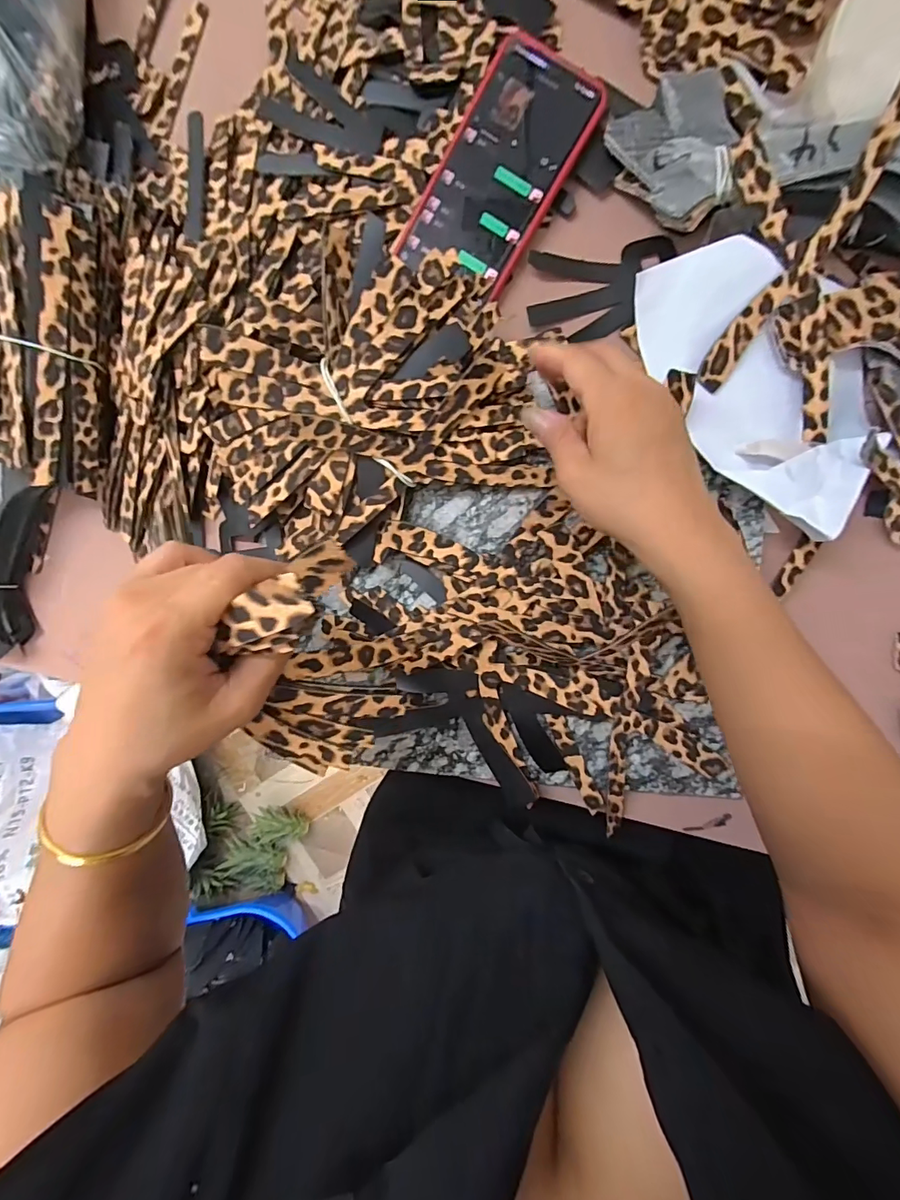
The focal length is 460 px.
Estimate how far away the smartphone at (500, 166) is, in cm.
30.8
